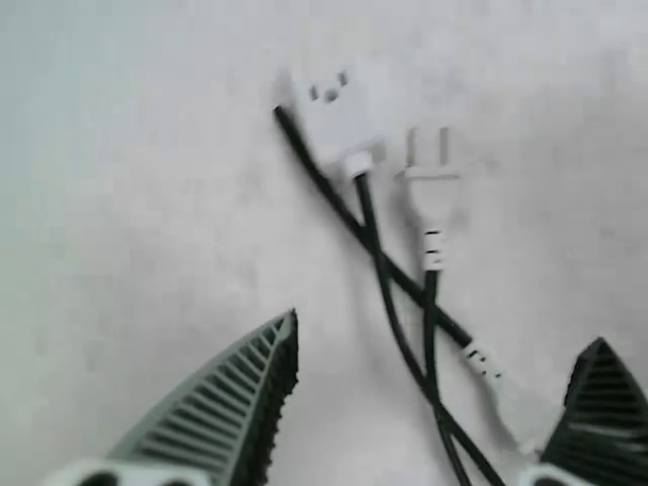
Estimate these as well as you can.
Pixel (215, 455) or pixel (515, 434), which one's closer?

pixel (215, 455)

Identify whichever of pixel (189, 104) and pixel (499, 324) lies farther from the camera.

pixel (189, 104)

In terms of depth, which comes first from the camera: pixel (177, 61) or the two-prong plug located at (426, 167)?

two-prong plug located at (426, 167)

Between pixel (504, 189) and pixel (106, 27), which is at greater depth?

pixel (106, 27)

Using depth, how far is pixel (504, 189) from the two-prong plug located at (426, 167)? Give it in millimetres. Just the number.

27

